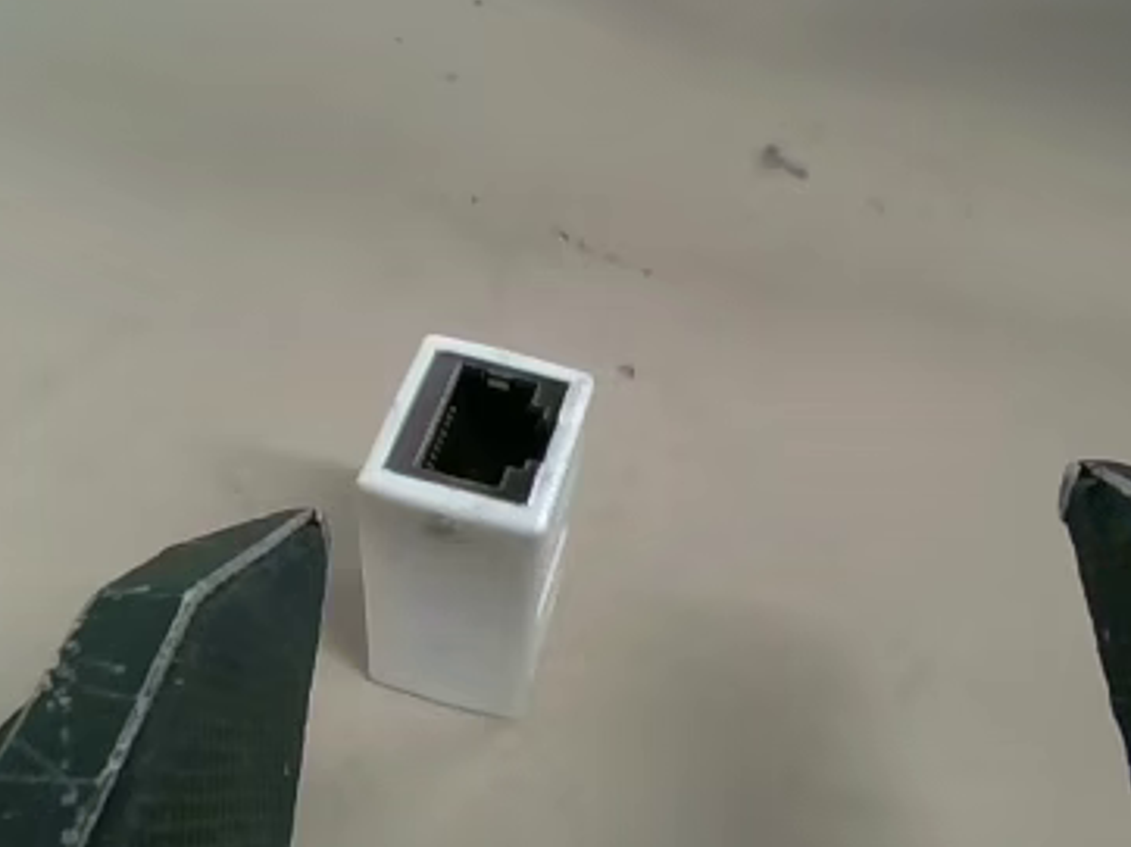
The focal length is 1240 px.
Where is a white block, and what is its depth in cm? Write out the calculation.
Position in the image: (470, 470)
Edges: (426, 694), (495, 347)
Size in the image = sqrt((495 - 426)^2 + (694 - 347)^2) = 354 px
Physical size ≈ 3.5 cm
Depth = focal length * physical size / size in the image = 1240 * 3.5 / 354 = 12.3 cm
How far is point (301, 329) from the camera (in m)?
0.153
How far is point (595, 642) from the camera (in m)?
0.128
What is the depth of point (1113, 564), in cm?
9.3
